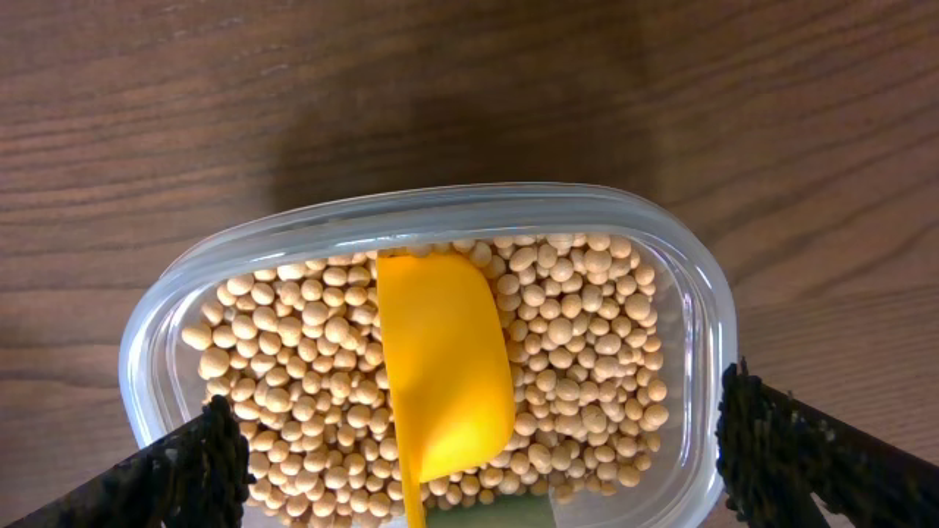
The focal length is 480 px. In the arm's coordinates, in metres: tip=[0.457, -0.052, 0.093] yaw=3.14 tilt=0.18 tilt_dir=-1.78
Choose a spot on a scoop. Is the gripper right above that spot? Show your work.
Scoop: pixel (442, 330)
Where the gripper would land: (460, 354)
Error right in the image: about -0.004 m
Error up in the image: about 0.007 m
Image right, in the arm's axes = (cos(yaw), sin(yaw)) = (cos(3.14), sin(3.14)) = (-1.000, 0.002)
Image up, in the arm's axes = (-sin(yaw), cos(yaw)) = (-0.002, -1.000)
Move = error right * image right + error up * image up = -0.004 * (-1.000, 0.002) + 0.007 * (-0.002, -1.000) = (0.004, -0.007) m
Goal = tip + move = (0.457, -0.052) + (0.004, -0.007) = (0.461, -0.059) m
Distance to move = sqrt(0.004^2 + (-0.007)^2) = 0.008 m
Lined up (within 0.02 m)? 0.008 < 0.02, so yes
